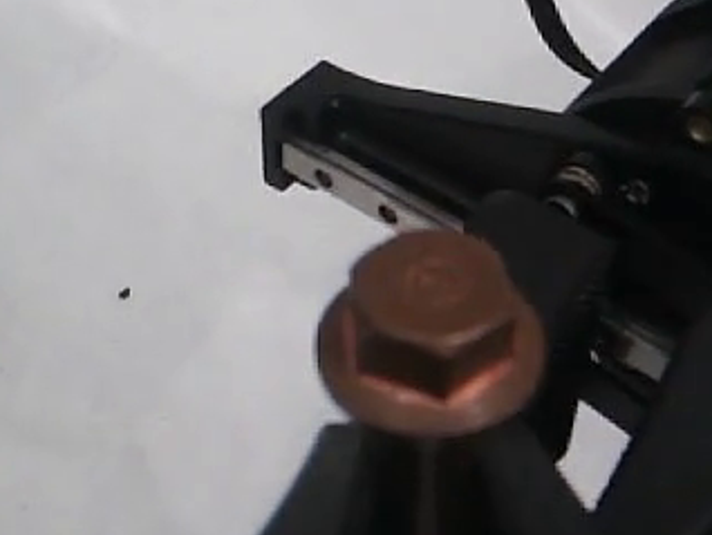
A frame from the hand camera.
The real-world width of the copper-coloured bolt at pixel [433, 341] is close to two centimetres.
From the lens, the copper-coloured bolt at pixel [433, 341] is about nine centimetres away.
